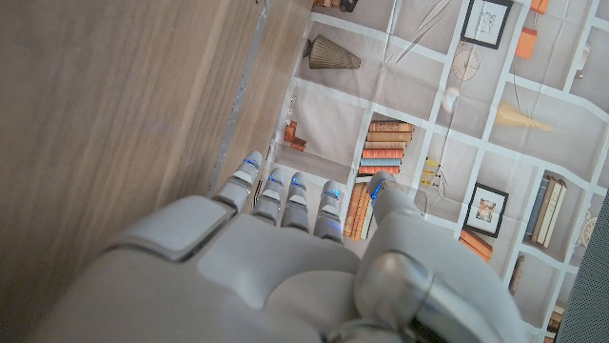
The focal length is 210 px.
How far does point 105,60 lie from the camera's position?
8.9 centimetres

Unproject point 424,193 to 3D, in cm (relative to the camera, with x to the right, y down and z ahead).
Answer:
(29.0, 3.4, 52.8)

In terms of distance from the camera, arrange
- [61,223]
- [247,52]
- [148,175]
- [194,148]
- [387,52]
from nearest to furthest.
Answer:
[61,223] → [148,175] → [194,148] → [247,52] → [387,52]

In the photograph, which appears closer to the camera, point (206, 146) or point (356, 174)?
point (206, 146)

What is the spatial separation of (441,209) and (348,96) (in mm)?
347

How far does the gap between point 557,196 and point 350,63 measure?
2.011ft

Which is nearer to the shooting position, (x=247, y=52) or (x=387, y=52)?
(x=247, y=52)

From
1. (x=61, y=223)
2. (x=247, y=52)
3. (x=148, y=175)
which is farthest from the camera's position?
(x=247, y=52)

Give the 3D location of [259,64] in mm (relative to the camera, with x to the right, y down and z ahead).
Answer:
(-63, -135, 271)

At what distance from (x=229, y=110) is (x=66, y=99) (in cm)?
15.0

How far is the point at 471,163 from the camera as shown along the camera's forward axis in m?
0.526

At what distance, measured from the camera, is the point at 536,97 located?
51.9 cm

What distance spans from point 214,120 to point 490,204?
0.654 m

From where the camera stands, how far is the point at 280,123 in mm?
501

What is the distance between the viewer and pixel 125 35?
0.094 metres

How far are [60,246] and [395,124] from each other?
54.9 centimetres

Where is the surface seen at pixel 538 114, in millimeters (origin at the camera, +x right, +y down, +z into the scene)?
(567, -146, 523)

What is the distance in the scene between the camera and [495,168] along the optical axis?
1.735ft

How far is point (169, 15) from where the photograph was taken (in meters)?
0.114

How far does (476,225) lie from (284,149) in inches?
20.37

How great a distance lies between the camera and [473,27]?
0.503m

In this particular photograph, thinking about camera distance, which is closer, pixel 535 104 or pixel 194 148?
pixel 194 148

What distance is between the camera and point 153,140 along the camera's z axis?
0.130 m
